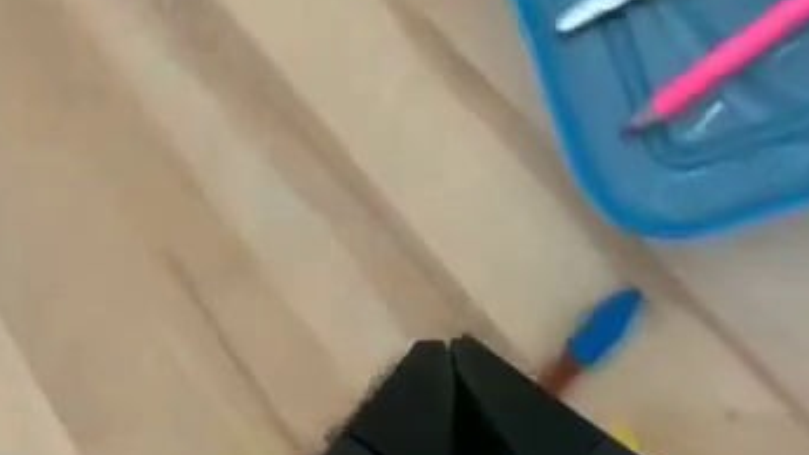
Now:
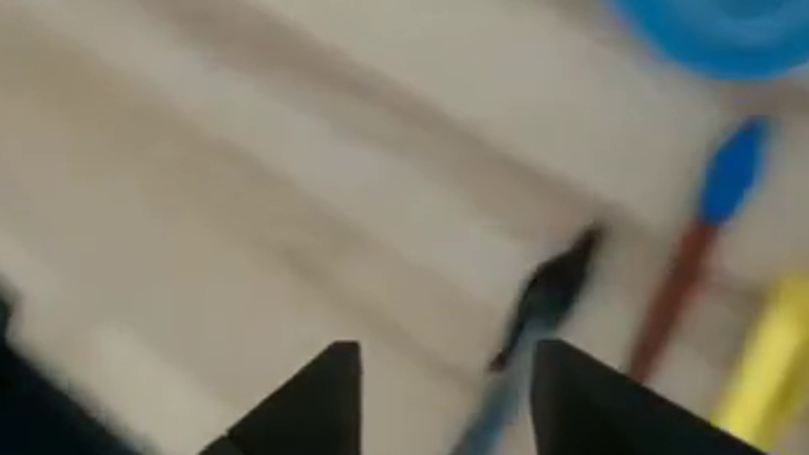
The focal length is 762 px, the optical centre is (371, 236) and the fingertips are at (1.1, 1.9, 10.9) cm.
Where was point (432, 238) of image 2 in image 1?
[322, 301]
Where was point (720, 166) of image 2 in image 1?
[594, 320]
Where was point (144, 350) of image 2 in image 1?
out of view
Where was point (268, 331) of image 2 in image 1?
[128, 340]
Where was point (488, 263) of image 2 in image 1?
[364, 343]
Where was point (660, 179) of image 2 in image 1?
[539, 315]
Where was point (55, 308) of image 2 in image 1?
out of view
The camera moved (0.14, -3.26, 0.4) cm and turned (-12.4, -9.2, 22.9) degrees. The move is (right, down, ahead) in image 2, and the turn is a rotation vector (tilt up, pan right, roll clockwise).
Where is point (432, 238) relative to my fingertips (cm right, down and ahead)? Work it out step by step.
In image 1: (322, 301)
Lens distortion: small
Without the rotation = (322, 301) rotated by (12.4, 9.2, -22.9) degrees = (438, 129)
Parallax in y = 129 - 238 = -109 px
Pixels from centre = 129 - 236 = -107 px
Depth = (focal length * move down - pixels from centre * move ahead) / parallax = (762 * (-3.26) - (-107) * 0.4) / (-109) = (-2484.12 - (-42.8)) / (-109) = -2441.32 / (-109) = 22.4 cm
Right of the camera = (x - centre x) * depth / focal length = (432 - 371) * 22.4 / 762 = 1.8 cm
Down from the camera = (y - centre y) * depth / focal length = (238 - 236) * 22.4 / 762 = 0.1 cm
Offset = (right, down, depth) - fingertips = (1.8, 0.1, 22.4) - (1.1, 1.9, 10.9) = (0.7, -1.8, 11.5) cm
Is that point where the fingertips would close? no
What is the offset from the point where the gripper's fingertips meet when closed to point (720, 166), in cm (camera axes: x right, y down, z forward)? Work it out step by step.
In image 1: (594, 320)
Lens distortion: small
Without the rotation = (594, 320) rotated by (12.4, 9.2, -22.9) degrees = (718, 32)
Parallax in y = 32 - 166 = -134 px
Pixels from centre = 32 - 236 = -204 px
Depth = (focal length * move down - pixels from centre * move ahead) / parallax = (762 * (-3.26) - (-204) * 0.4) / (-134) = (-2484.12 - (-81.6)) / (-134) = -2402.52 / (-134) = 17.9 cm
Right of the camera = (x - centre x) * depth / focal length = (720 - 371) * 17.9 / 762 = 8.2 cm
Down from the camera = (y - centre y) * depth / focal length = (166 - 236) * 17.9 / 762 = -1.6 cm
Offset = (right, down, depth) - fingertips = (8.2, -1.6, 17.9) - (1.1, 1.9, 10.9) = (7.1, -3.5, 7.0) cm
Is that point where the fingertips would close? no
